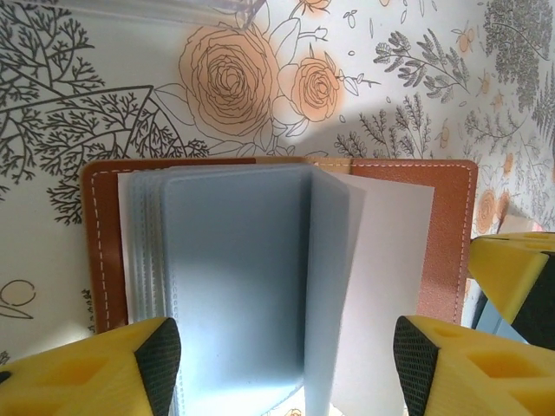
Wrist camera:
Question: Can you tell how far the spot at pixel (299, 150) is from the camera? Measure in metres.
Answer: 0.143

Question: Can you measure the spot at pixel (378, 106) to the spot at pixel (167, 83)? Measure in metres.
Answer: 0.110

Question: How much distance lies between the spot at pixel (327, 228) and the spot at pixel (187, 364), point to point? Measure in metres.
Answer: 0.060

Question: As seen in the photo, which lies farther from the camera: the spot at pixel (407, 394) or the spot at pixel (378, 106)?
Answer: spot at pixel (378, 106)

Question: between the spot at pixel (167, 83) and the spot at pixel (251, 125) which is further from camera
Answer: spot at pixel (251, 125)

